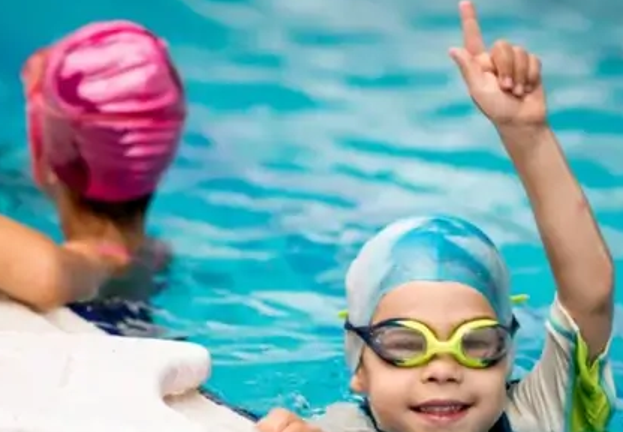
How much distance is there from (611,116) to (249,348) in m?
3.76

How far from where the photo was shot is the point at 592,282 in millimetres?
5874

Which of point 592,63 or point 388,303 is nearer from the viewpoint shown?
point 388,303

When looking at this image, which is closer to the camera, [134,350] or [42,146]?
[134,350]

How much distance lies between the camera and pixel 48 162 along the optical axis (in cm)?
825

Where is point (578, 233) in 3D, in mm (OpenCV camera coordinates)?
(550, 35, 5801)

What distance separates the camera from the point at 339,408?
6544 mm

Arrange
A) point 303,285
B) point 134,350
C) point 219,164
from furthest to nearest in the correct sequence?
1. point 219,164
2. point 303,285
3. point 134,350

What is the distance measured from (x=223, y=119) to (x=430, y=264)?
5.95 m

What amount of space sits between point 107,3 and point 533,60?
29.1 feet

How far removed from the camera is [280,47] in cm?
1334

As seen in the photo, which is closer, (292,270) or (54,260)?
(54,260)

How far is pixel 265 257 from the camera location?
31.8 feet

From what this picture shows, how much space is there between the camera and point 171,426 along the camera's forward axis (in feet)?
17.3

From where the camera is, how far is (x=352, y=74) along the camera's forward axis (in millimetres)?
12877

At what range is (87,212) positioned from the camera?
8291 millimetres

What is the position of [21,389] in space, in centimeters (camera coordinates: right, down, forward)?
(-57, 34, 555)

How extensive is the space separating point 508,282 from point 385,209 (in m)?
4.04

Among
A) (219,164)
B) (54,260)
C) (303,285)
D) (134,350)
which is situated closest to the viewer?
(134,350)

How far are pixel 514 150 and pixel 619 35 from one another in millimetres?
7465

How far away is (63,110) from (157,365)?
88.3 inches

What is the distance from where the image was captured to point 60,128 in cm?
802

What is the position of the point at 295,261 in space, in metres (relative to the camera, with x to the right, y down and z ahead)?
(-0.05, 0.16, 9.61)
